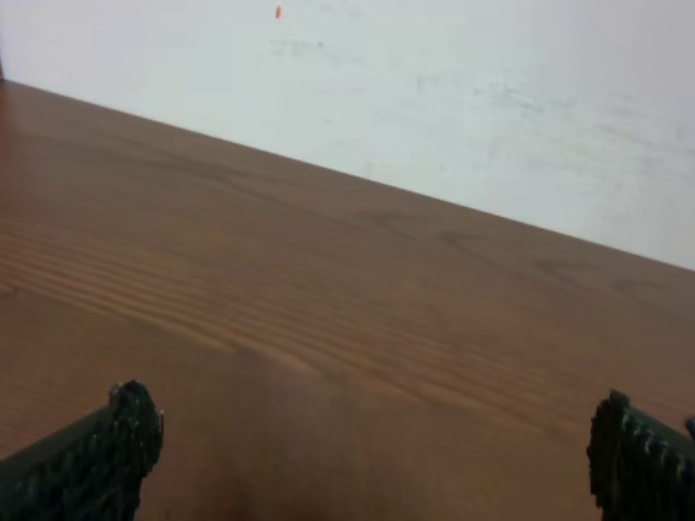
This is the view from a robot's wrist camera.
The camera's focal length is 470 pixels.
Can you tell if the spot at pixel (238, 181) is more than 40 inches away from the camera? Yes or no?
no

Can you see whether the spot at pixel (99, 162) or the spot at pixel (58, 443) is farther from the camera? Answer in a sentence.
The spot at pixel (99, 162), it's more distant.

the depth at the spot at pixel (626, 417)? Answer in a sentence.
It's 3.3 inches away.

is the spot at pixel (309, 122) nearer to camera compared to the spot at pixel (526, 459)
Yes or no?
no

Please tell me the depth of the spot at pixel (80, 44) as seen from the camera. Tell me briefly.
Approximately 23.8 inches.

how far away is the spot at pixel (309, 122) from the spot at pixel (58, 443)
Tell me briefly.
Roughly 22.1 inches in a straight line.

